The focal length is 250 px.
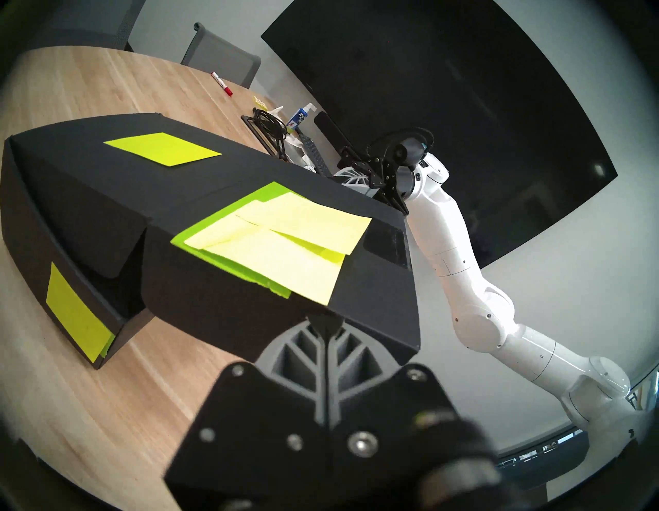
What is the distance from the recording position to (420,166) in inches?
16.25

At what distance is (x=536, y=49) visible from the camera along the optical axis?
77.9 centimetres

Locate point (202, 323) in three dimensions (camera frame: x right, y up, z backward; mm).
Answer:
(-73, -41, -140)

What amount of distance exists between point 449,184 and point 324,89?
0.752 m

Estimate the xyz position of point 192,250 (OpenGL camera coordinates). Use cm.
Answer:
(-6.7, 0.1, -12.1)

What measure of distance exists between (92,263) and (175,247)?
0.098 metres

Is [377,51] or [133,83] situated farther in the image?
[377,51]

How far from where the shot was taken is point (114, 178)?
14.0 centimetres

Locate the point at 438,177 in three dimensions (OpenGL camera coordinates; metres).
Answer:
(0.203, 0.139, -0.443)

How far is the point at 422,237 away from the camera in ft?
1.431

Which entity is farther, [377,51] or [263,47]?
[263,47]

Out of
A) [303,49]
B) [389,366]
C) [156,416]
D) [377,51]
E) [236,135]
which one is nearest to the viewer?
[389,366]

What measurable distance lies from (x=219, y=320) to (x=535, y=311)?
1.621 m

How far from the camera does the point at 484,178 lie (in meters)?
1.035

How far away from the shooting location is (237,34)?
4.400ft

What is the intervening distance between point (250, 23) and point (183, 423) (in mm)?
1942

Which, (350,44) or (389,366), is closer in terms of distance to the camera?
(389,366)

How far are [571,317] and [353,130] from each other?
5.029 feet

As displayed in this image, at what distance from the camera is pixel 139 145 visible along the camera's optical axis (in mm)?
191

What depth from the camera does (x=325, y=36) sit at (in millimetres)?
1074

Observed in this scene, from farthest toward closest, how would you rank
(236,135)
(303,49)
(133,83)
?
(303,49)
(236,135)
(133,83)

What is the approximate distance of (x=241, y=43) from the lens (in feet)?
4.444

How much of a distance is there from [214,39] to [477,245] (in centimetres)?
146.8
